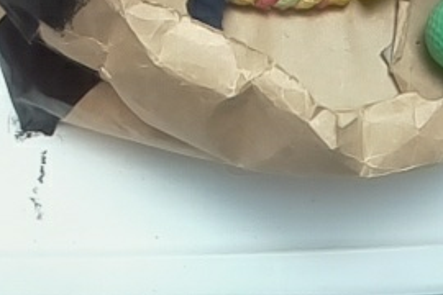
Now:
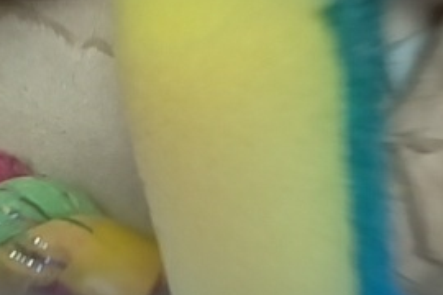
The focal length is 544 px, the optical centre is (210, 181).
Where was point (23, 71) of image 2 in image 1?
out of view
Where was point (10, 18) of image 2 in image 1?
out of view
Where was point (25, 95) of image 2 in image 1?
out of view
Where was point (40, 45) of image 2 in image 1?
out of view
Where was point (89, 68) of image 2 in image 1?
out of view
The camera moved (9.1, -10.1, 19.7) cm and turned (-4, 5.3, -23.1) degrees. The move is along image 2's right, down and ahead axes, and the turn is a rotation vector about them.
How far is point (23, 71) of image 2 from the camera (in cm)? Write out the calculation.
Same point in image 1: out of view, so can't triangulate
Depth ≈ 8.4 cm
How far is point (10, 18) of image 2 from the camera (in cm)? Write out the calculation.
Same point in image 1: out of view, so can't triangulate
Depth ≈ 8.4 cm
